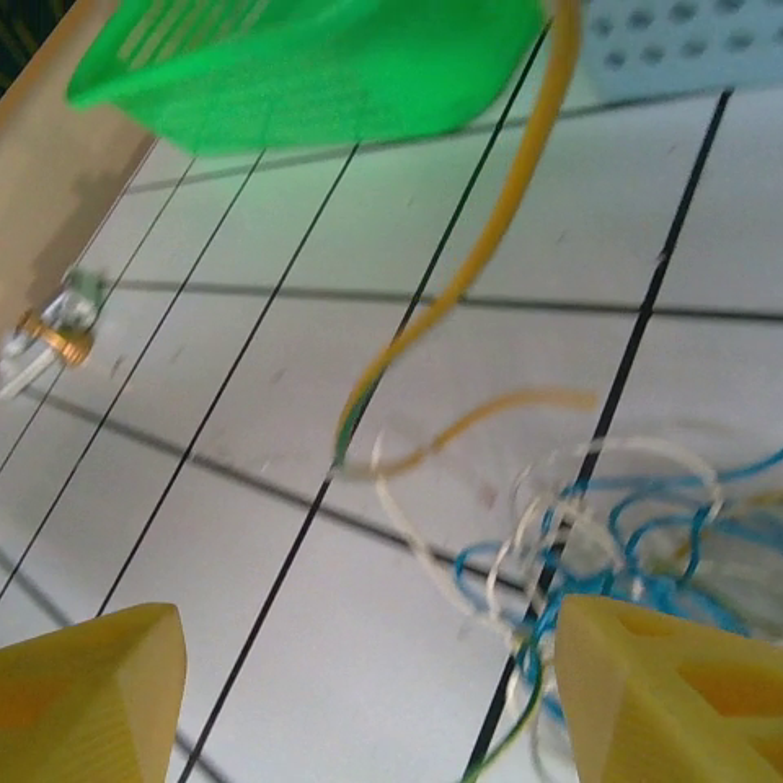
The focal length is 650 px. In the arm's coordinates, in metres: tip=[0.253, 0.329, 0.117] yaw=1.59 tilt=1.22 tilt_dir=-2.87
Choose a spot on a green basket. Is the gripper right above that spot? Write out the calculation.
Green basket: pixel (322, 88)
Going straight down, the gripper lands at: (606, 749)
Gap right in the picture: about -0.045 m
Gap up in the picture: about 0.283 m
Picture right, in the arm's axes = (cos(yaw), sin(yaw)) = (cos(1.59), sin(1.59)) = (-0.019, 1.000)
Picture up, in the arm's axes = (-sin(yaw), cos(yaw)) = (-1.000, -0.019)
Move = gap right * picture right + gap up * picture up = -0.045 * (-0.019, 1.000) + 0.283 * (-1.000, -0.019) = (-0.282, -0.050) m
Goal = tip + move = (0.253, 0.329) + (-0.282, -0.050) = (-0.029, 0.279) m
Length of the move = sqrt((-0.282)^2 + (-0.050)^2) = 0.286 m
Lined up (within 0.02 m)? 0.286 >= 0.02, so no
